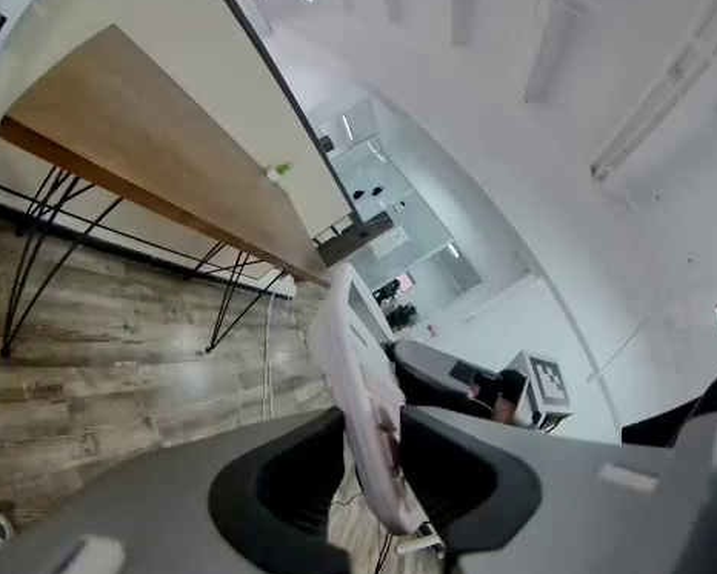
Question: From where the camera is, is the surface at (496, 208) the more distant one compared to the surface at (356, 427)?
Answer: yes

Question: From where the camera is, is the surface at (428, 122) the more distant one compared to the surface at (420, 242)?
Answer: no

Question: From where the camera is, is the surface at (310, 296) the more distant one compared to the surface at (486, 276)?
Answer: no

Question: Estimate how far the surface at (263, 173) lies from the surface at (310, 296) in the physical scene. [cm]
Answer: 197 cm

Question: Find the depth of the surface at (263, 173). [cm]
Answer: 92 cm

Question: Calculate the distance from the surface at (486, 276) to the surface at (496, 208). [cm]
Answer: 189 cm

